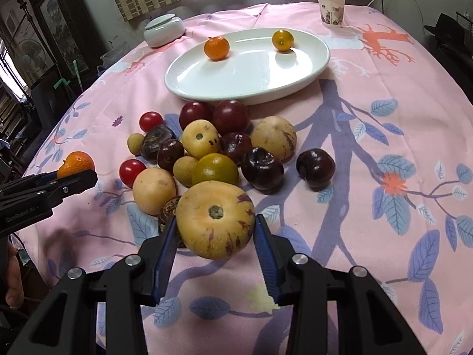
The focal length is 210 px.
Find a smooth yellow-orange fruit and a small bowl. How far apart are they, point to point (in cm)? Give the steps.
Smooth yellow-orange fruit: pixel (215, 214), depth ≈ 10.7 cm
Small bowl: pixel (163, 30), depth ≈ 52.4 cm
Difference in the image plane ≈ 48.0 cm
Depth difference = 52.4 - 10.7 = 41.7 cm
Distance = √(difference in the image plane² + depth difference²) = √(48.0² + 41.7²) = 63.6 cm
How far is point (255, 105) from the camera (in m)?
0.24
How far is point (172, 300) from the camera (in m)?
0.12
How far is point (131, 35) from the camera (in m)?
1.28
